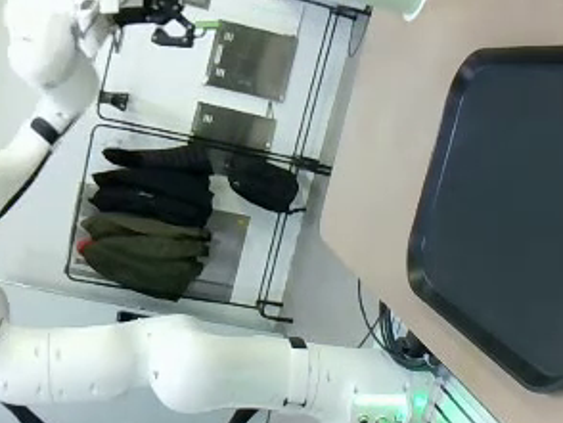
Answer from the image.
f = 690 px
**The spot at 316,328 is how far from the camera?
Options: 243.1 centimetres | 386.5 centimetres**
386.5 centimetres

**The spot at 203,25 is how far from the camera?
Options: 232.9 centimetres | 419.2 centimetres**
419.2 centimetres

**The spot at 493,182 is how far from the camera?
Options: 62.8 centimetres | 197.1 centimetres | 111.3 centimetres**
62.8 centimetres

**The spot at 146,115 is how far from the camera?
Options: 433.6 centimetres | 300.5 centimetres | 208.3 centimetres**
433.6 centimetres

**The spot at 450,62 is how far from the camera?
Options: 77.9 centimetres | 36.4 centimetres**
77.9 centimetres

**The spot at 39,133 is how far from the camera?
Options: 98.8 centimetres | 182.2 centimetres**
98.8 centimetres

